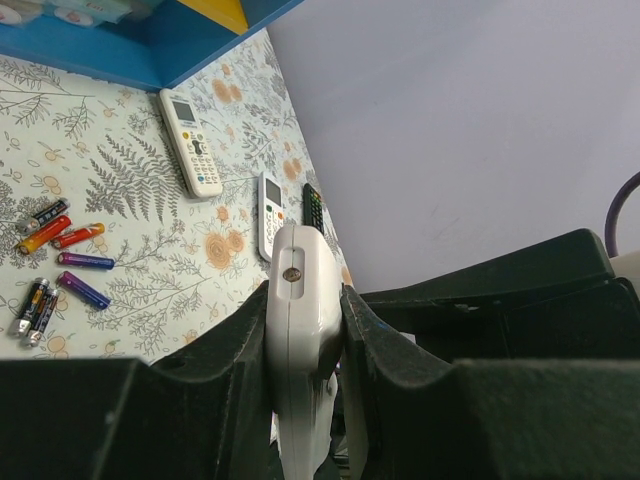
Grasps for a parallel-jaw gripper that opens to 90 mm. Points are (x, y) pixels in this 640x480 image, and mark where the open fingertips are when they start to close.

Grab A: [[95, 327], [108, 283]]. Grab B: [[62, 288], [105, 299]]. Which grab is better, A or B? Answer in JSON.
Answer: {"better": "A", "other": "finger_hits_object"}

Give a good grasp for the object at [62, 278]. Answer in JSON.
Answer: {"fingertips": [[69, 310], [98, 279]]}

